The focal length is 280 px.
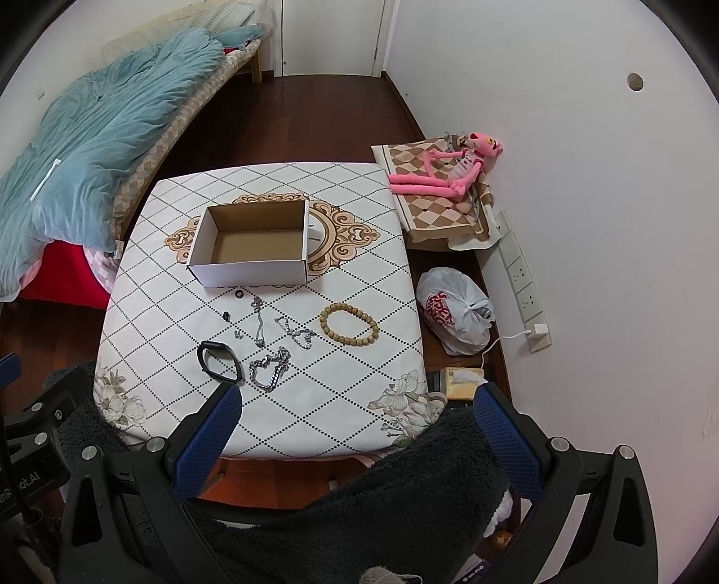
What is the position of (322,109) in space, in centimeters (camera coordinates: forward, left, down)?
(143.9, 22.1, -124.4)

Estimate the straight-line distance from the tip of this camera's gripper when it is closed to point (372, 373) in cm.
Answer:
25.9

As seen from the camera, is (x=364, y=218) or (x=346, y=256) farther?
(x=364, y=218)

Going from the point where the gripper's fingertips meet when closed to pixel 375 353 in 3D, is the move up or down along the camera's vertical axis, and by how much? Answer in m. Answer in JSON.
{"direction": "down", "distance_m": 0.033}

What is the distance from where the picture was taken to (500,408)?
8.5 cm

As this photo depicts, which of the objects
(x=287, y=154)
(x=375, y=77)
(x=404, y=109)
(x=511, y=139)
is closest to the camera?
(x=511, y=139)

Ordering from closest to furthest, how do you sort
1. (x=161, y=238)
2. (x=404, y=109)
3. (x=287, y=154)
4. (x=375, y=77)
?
(x=161, y=238)
(x=287, y=154)
(x=404, y=109)
(x=375, y=77)

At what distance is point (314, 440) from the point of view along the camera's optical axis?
0.33 metres

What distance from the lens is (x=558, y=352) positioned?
21.82 inches

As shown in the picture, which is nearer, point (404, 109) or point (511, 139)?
point (511, 139)

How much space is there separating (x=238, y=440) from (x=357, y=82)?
244.1 cm

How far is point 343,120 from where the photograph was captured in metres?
1.39

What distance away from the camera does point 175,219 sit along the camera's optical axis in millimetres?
457

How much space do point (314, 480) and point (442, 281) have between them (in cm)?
70.7

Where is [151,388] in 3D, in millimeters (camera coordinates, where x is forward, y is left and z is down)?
(326, 317, 129)

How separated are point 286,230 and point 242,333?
19.4cm

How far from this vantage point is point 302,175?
20.94 inches

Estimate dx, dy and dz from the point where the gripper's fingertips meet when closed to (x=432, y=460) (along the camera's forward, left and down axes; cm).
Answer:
(14.7, -8.6, 14.4)

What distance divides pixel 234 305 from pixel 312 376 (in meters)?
0.16

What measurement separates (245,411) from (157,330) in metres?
0.20

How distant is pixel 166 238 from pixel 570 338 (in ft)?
2.98

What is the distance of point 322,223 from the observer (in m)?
0.48

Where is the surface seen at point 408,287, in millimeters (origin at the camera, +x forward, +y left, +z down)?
(445, -82, -29)

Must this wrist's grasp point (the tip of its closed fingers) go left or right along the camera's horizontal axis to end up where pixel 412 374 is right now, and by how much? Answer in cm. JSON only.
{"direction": "right", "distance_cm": 7.8}

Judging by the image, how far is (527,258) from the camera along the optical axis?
2.177 ft

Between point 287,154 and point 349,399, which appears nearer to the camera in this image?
point 349,399

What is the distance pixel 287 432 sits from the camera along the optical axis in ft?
1.09
